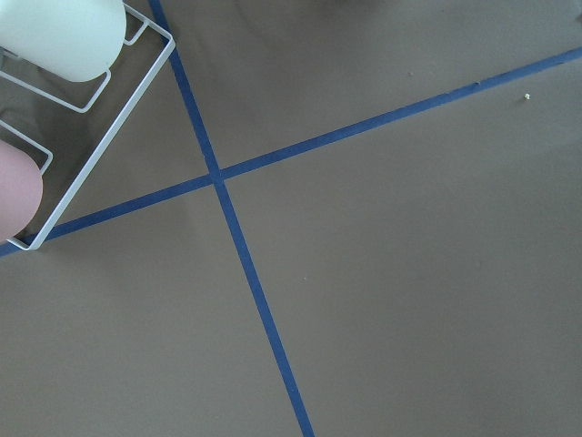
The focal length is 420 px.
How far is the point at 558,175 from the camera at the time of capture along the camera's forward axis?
1.349 ft

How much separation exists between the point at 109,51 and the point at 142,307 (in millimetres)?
212

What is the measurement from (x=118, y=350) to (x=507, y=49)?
0.462m

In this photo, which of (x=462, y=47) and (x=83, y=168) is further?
(x=462, y=47)

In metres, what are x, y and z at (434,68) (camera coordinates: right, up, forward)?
(0.137, 0.146, 0.406)

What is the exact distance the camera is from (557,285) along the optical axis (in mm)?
407

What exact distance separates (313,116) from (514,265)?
0.783ft

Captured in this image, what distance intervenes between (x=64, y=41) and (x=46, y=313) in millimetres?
232

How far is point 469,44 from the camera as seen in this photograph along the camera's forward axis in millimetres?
410

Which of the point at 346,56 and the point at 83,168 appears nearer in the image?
the point at 83,168

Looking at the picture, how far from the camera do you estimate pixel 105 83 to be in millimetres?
378

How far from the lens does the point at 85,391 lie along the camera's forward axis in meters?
0.369

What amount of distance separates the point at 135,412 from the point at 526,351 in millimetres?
365

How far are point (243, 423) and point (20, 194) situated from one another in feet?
0.859

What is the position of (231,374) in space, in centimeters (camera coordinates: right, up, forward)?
(-5.4, -13.8, 38.0)

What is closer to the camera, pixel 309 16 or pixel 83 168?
pixel 83 168

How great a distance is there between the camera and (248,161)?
38.9 centimetres

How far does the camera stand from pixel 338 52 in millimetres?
400

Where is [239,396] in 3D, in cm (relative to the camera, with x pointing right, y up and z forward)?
(-4.6, -15.7, 38.0)

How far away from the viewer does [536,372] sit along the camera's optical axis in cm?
40.2

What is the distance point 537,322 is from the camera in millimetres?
404
